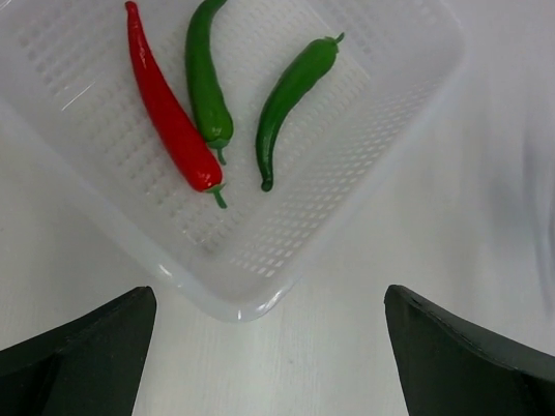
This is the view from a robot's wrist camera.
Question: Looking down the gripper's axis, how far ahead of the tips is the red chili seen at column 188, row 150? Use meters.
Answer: Around 0.197 m.

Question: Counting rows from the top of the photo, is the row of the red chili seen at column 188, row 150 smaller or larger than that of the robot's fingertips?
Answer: Smaller.

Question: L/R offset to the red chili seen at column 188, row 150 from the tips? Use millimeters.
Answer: Left by 68 mm.

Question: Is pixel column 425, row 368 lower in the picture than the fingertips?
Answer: Yes.

